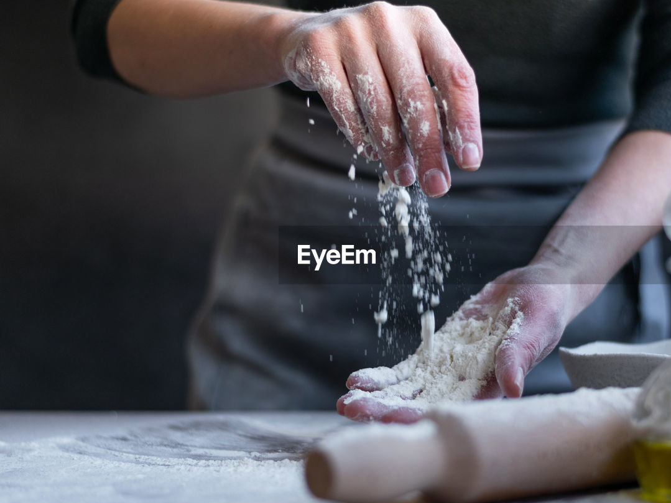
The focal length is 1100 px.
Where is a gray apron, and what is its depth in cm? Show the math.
Location: (335, 313)
Endpoints: (199, 309), (653, 242)
Apparent span = √((653 - 199)² + (309 - 242)²) = 459 px
Actual span ≈ 33.0 cm
Distance = focal length · actual span / apparent span = 1100 · 33.0 / 459 = 79.1 cm
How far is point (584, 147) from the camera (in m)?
0.793
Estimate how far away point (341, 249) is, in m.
0.758
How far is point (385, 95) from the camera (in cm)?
56.3
